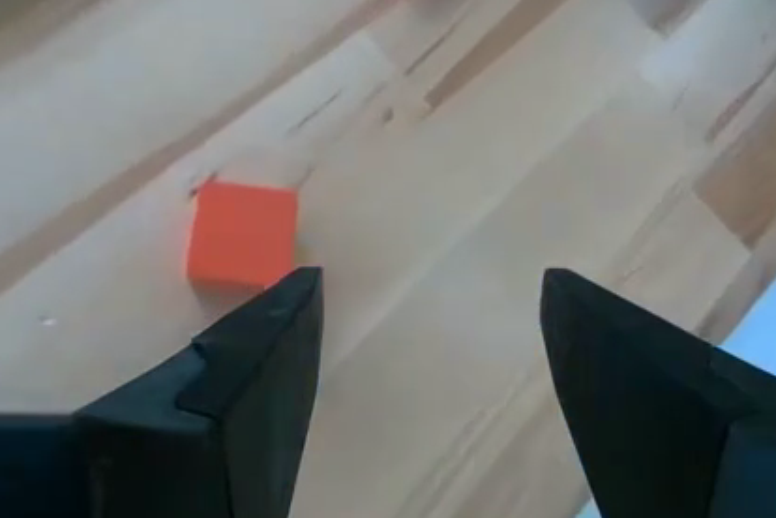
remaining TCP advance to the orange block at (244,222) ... 7.1 centimeters
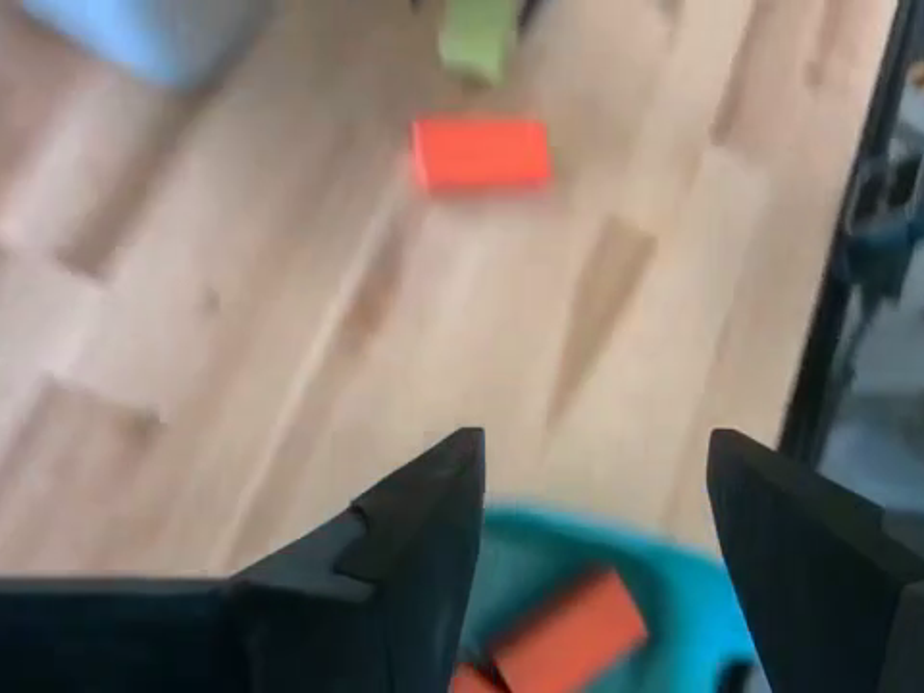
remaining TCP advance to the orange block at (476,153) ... 20.3 centimeters
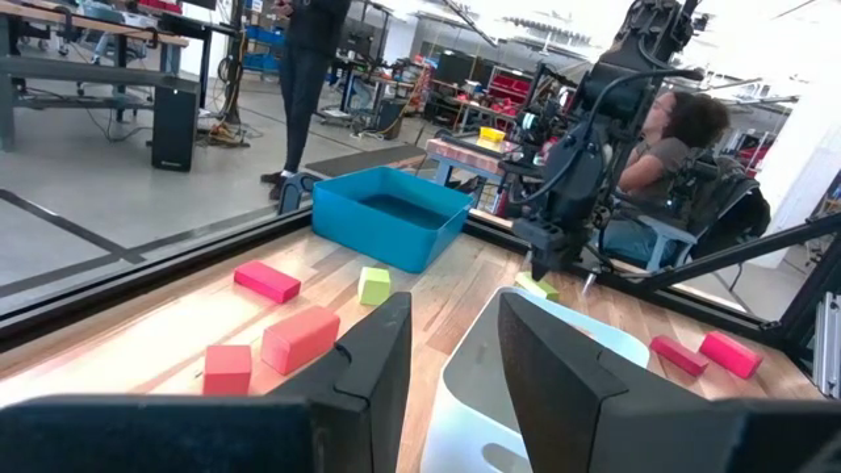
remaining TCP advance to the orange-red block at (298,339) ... 19.4 centimeters
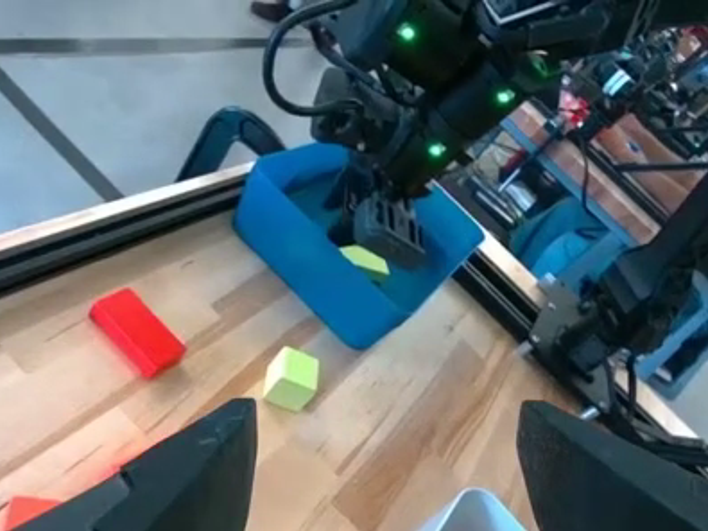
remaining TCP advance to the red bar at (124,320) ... 26.5 centimeters
